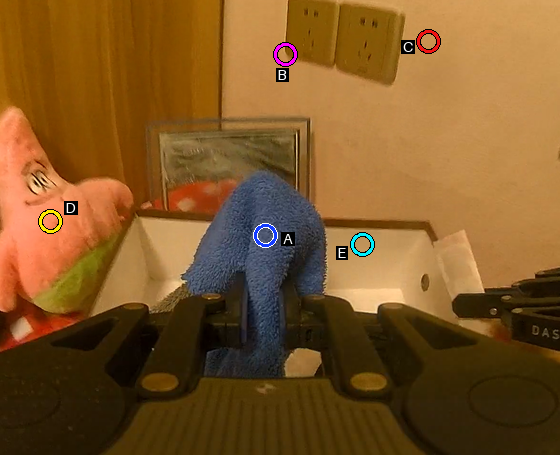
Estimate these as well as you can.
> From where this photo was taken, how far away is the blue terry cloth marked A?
12.0 centimetres
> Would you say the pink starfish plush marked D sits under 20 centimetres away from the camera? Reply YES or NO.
NO
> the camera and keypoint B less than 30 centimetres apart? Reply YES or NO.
NO
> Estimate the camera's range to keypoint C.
32.7 centimetres
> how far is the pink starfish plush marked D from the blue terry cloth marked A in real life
30.9 centimetres
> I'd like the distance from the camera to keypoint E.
40.3 centimetres
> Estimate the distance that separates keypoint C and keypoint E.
24.2 centimetres
